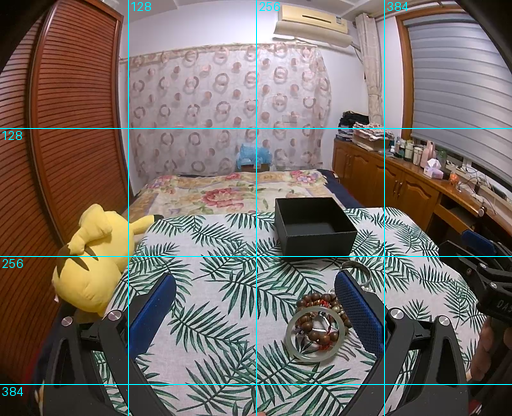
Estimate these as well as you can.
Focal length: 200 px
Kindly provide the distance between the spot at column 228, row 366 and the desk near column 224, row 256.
0.20 m
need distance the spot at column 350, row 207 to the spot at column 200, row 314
1.10 m
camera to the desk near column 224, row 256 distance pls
0.34 m
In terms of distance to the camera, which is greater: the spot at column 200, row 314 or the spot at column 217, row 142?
the spot at column 217, row 142
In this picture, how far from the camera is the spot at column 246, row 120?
1.96 m
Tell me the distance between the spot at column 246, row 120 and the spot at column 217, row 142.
0.39 m
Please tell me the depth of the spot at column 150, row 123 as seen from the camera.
1.77 m
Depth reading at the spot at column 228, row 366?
0.18 m
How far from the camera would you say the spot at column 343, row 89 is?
1.80 m
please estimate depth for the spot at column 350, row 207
1.11 m
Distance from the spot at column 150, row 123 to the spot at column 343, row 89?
2.26 m
